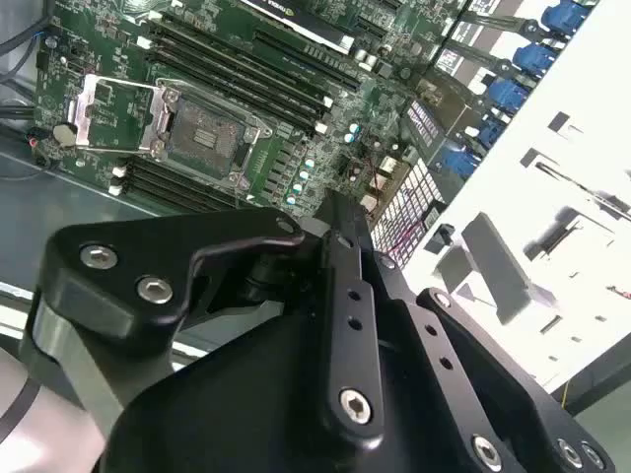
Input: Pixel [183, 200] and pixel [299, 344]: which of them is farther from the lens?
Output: Pixel [183, 200]
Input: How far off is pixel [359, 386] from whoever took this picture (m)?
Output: 0.068 meters
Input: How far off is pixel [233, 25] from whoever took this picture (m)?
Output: 0.296 meters
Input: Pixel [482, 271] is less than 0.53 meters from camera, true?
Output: Yes
